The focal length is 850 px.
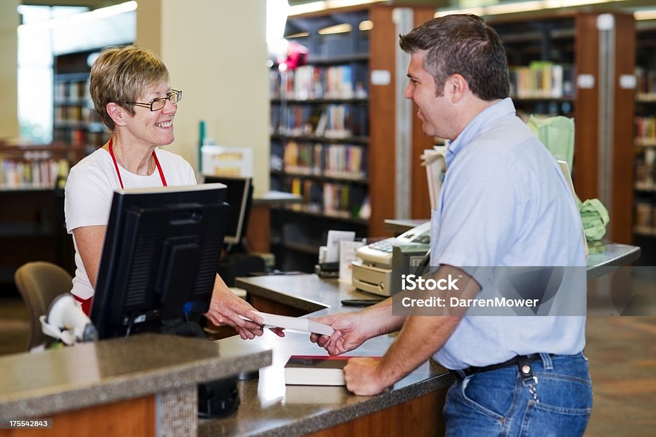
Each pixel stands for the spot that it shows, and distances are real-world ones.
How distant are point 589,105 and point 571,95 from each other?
0.88 ft

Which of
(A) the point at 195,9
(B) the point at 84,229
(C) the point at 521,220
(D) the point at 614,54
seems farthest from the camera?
(D) the point at 614,54

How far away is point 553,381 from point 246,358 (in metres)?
0.68

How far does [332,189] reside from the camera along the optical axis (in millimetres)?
9031

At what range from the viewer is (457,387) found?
6.26 ft

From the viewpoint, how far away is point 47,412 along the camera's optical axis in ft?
4.11

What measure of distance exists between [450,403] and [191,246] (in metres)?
0.68

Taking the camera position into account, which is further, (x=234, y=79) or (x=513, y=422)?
(x=234, y=79)

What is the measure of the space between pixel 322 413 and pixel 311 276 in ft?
6.16

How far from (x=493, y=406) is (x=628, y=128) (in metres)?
7.49

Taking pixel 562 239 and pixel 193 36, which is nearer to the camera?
pixel 562 239

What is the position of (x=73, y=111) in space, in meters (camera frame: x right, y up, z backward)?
(-4.29, 1.80, -14.40)

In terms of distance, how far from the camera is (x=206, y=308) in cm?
191

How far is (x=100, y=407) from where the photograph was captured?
1.39 m

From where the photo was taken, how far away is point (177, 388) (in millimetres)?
1455

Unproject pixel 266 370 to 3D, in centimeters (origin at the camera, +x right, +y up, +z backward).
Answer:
(-16, -39, -219)

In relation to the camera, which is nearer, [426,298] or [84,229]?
[426,298]

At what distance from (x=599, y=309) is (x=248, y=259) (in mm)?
3512

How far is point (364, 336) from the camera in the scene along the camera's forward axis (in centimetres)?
223

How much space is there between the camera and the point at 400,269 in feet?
10.2

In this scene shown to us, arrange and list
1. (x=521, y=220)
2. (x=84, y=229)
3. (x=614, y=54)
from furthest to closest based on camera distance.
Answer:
(x=614, y=54) → (x=84, y=229) → (x=521, y=220)

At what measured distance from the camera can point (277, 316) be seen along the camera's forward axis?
210cm

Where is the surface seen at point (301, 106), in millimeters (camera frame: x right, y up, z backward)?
(-301, 1271, -9680)
